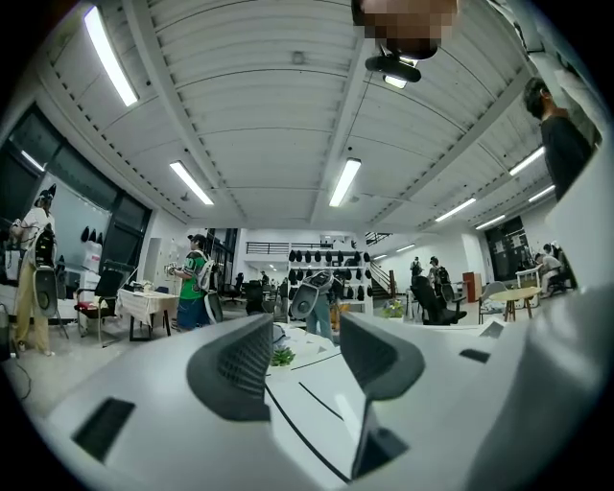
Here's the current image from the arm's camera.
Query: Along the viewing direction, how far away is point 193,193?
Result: 261 centimeters
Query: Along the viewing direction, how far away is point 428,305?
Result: 154 centimeters
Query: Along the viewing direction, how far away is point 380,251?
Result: 487 centimeters
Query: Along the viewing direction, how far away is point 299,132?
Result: 162 centimeters
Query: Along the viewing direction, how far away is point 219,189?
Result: 238 centimeters
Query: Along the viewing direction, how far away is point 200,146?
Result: 154 centimeters
